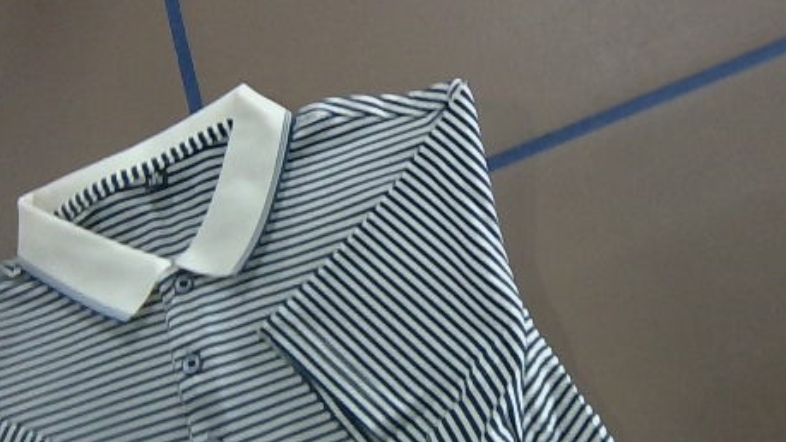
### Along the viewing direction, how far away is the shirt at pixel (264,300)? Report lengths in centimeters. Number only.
43.2

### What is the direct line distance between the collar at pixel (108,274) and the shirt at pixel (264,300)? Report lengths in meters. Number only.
0.100

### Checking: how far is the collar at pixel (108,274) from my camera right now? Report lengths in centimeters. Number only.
45.5

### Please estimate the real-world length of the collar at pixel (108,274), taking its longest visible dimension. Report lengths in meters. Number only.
0.159

